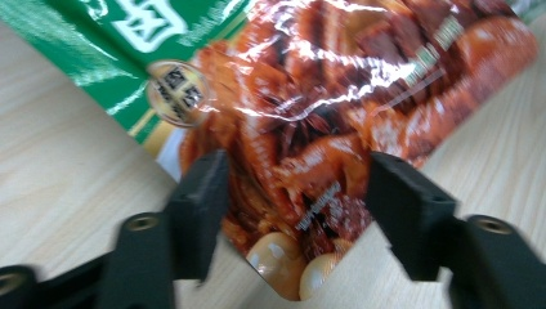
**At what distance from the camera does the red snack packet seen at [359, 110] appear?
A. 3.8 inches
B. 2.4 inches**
A.

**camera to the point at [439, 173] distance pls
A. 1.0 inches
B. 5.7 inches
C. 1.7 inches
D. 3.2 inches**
B.

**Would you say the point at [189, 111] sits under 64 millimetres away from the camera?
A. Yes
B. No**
B.

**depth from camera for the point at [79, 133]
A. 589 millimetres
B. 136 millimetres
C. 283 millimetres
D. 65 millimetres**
B.

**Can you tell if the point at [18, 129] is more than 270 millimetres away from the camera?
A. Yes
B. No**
B.

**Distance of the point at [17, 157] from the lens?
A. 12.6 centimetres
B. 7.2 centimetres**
A.

